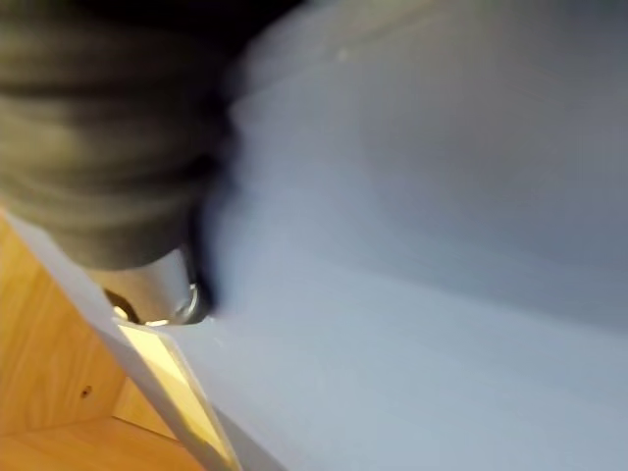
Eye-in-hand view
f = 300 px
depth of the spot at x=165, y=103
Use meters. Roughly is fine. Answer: 0.06 m
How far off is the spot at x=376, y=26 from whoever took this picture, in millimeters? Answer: 50 mm
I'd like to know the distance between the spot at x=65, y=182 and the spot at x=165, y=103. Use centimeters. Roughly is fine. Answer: 4 cm
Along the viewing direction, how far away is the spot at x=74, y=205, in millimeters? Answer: 80 mm
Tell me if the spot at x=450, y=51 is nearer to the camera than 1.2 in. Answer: No
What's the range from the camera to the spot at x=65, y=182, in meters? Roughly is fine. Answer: 0.07 m
